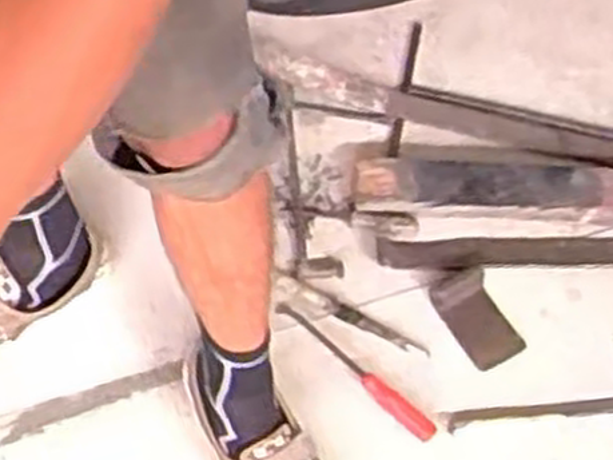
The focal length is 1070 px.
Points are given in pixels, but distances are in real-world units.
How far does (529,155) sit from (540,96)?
0.316 feet

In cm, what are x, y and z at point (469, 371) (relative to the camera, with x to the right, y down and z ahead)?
(16.7, 14.9, 116.8)

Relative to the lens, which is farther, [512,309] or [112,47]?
[512,309]

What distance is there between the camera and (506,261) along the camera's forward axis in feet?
4.000

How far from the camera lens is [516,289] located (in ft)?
3.965

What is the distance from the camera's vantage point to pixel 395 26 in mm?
1328

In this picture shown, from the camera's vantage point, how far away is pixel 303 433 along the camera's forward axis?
1075 millimetres

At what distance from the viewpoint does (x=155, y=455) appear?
3.565ft

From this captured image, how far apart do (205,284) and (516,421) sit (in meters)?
0.414

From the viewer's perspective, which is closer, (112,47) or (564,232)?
(112,47)

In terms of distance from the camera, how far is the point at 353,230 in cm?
120.7

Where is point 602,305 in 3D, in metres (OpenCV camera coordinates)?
(0.309, 0.082, 1.211)

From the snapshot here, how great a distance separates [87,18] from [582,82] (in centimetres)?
105.7

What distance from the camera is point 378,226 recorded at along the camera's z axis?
3.969 ft

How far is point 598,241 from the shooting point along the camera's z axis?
123.3 centimetres

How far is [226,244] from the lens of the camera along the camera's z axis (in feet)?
2.786

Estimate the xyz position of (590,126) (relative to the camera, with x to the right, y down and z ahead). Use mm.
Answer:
(316, -117, 1293)

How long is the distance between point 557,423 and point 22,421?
0.553 m

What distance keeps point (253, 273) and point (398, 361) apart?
0.319 meters

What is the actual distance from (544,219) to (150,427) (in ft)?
1.595
